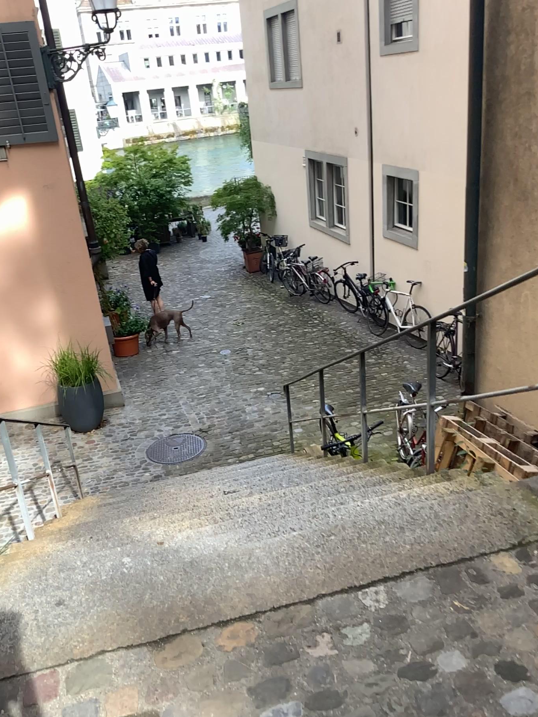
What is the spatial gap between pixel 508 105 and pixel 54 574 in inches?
158

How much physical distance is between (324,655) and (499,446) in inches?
125

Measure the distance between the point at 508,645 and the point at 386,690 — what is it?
37 cm

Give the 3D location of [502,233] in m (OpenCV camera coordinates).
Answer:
(1.72, -0.92, 4.65)

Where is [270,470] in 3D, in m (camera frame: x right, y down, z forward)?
(0.01, 0.77, 4.31)

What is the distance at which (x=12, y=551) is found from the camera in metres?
3.09

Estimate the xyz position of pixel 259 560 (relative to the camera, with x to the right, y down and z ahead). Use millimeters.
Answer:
(-33, 673, 2107)

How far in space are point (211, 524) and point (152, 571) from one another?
2.77 feet

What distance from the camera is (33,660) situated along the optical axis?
1.84 m

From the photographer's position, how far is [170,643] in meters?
1.86

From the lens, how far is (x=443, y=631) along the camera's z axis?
71.1 inches

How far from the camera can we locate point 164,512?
371cm

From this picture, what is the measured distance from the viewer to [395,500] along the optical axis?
2.60 metres

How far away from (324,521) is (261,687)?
77 centimetres

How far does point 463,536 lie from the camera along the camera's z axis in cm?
216

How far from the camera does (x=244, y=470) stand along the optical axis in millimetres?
4482

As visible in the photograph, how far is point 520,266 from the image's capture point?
4335mm

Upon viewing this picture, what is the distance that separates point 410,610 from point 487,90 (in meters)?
3.88
